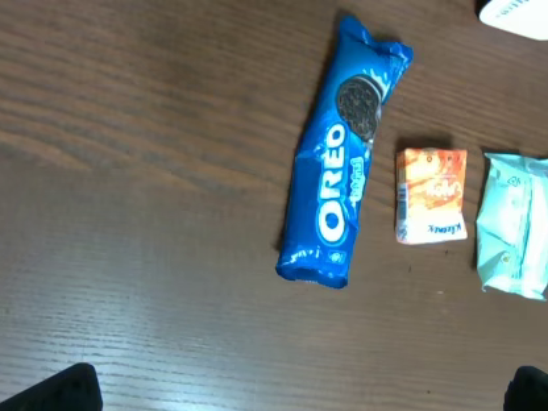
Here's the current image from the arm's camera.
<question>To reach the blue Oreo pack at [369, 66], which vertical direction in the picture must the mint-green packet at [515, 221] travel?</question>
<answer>up</answer>
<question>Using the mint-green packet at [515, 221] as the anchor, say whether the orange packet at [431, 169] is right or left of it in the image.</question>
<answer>left</answer>
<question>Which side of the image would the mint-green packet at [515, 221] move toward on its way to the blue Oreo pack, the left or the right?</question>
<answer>left</answer>
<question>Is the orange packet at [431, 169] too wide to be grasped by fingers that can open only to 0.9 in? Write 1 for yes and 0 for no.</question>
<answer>1</answer>
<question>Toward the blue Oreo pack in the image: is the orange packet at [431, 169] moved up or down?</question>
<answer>up</answer>
